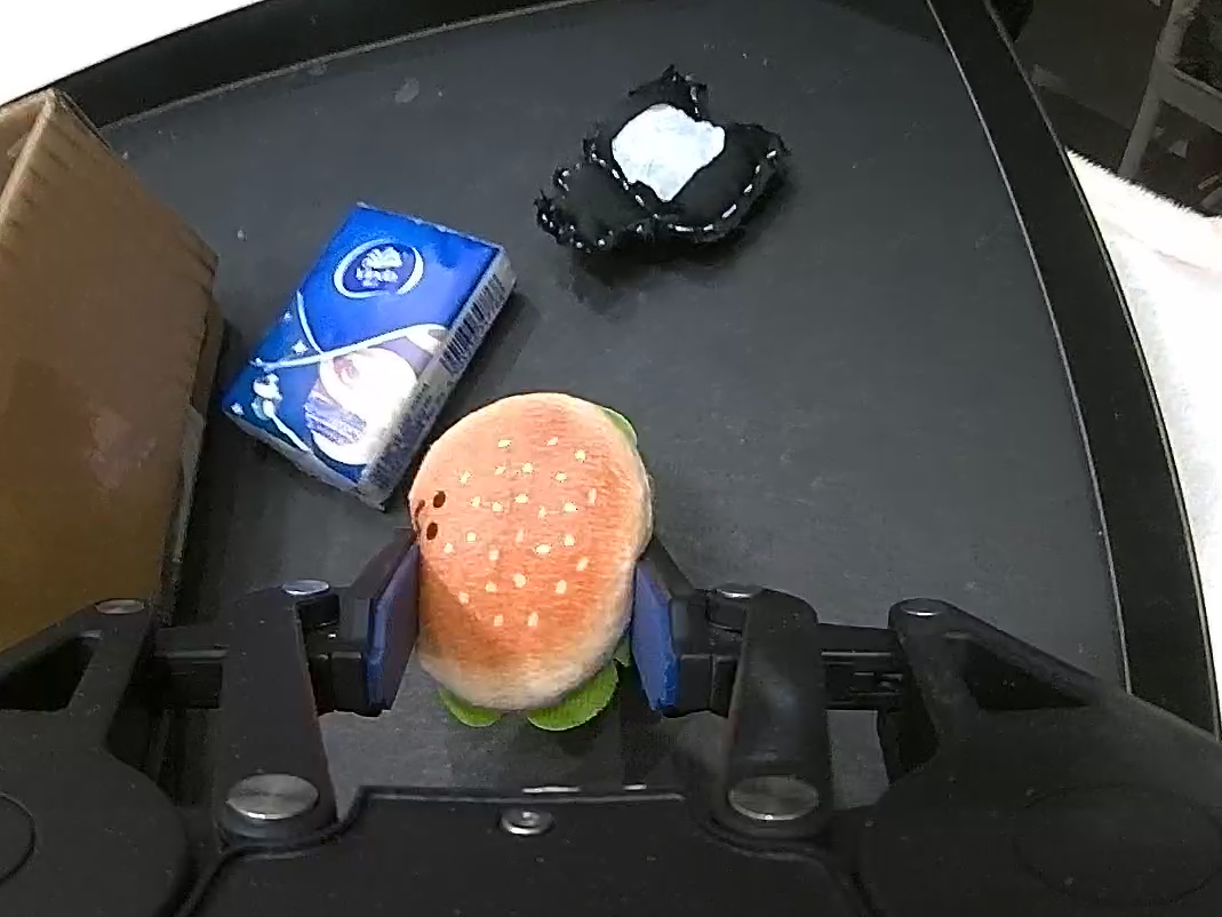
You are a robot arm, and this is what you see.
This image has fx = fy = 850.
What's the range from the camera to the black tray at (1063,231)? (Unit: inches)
It's 7 inches away.
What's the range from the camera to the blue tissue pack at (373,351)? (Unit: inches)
It's 8 inches away.
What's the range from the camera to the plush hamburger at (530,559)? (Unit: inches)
It's 5 inches away.
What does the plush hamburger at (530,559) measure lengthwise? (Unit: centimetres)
5 centimetres or so.
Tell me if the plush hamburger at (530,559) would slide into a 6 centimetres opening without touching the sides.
Yes.
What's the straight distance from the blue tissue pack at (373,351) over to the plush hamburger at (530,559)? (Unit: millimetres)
Just about 93 millimetres.
